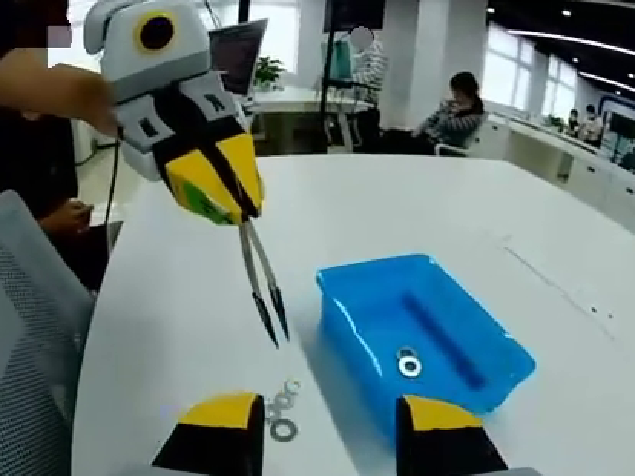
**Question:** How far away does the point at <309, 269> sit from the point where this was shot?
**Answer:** 0.38 m

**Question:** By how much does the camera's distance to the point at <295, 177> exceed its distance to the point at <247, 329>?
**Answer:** 0.37 m

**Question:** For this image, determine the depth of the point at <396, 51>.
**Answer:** 4.16 m

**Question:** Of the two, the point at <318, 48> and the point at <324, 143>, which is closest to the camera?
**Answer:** The point at <324, 143>

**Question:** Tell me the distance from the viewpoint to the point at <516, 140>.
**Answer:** 2.69 m

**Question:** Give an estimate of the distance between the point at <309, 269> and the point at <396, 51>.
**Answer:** 4.85 m

